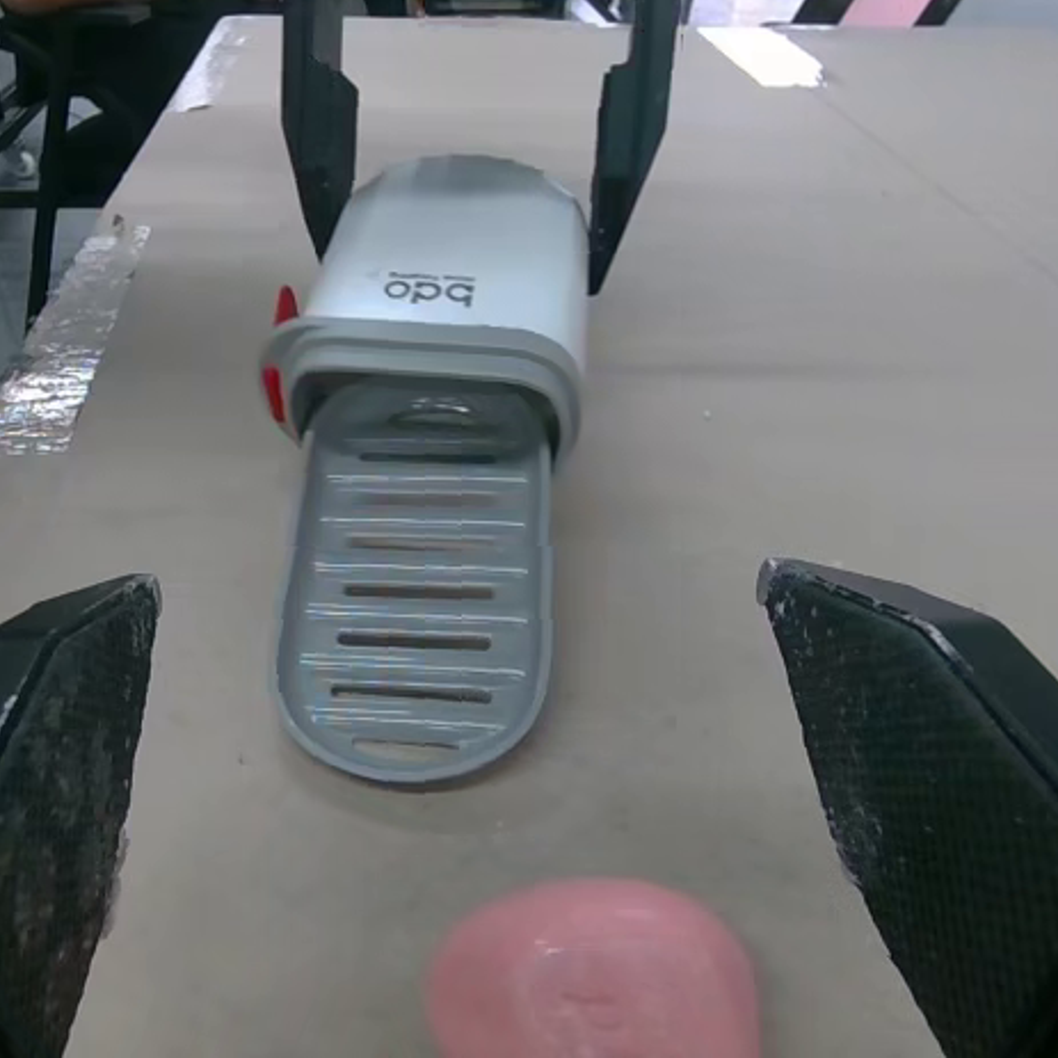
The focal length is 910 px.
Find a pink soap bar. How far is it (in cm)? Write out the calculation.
Pixel: (588, 967)
Endpoints: (430, 968), (750, 968)
Size in pixels = 750 - 430 = 320 px
Real size ~ 5.2 cm
Distance from the camera = focal length * real size / size in pixels = 910 * 5.2 / 320 = 14.8 cm
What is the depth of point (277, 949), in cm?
15.7
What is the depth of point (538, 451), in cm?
21.2
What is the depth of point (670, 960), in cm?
14.5
